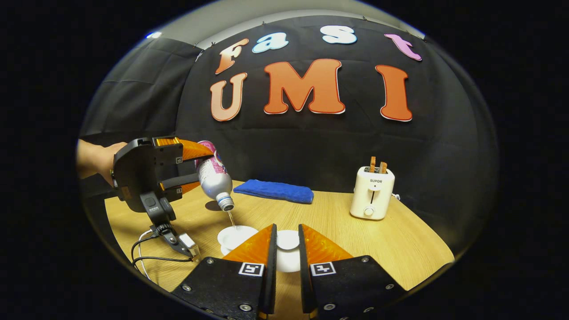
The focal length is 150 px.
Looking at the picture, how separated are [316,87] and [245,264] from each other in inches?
24.29

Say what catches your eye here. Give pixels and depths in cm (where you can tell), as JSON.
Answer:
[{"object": "lid", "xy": [288, 240], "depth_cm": 11.3}, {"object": "water bottle", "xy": [214, 180]}, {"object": "teacup", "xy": [237, 234], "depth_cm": 22.0}]

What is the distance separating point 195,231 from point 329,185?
0.54m

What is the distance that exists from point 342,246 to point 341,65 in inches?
27.21

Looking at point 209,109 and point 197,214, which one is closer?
point 197,214

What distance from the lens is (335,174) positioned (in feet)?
1.88

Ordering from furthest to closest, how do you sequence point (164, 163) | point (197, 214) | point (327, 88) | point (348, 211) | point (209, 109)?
point (209, 109), point (327, 88), point (348, 211), point (197, 214), point (164, 163)

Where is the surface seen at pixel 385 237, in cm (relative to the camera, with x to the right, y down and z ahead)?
(24.8, 20.7, 24.0)

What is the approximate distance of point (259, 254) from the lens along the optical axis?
0.277ft

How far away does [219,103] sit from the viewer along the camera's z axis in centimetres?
70.3

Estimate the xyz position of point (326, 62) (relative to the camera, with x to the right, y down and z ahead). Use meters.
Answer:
(0.170, -0.484, 0.430)

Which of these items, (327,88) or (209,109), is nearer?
(327,88)

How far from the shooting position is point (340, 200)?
1.691 feet

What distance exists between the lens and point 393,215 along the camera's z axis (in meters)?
0.33

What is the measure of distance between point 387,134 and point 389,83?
0.24 metres

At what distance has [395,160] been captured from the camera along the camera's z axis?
43.5 centimetres

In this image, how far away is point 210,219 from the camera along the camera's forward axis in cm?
34.9

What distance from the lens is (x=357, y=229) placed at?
30.6cm
